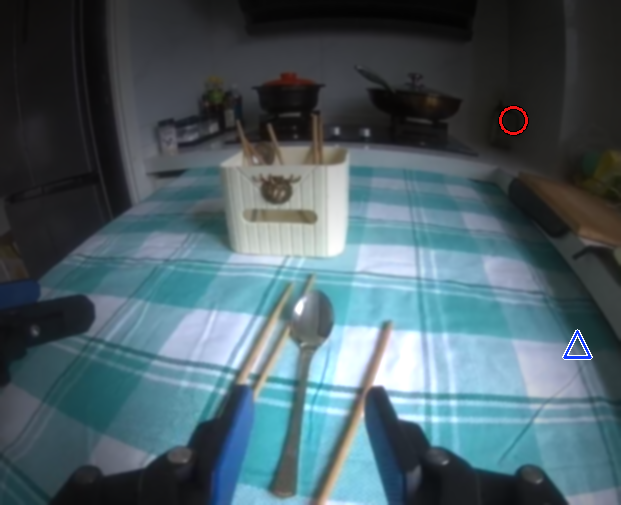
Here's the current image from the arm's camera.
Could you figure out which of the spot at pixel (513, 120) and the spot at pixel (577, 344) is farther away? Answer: the spot at pixel (513, 120)
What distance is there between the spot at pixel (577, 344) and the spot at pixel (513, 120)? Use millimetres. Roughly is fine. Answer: 1081 mm
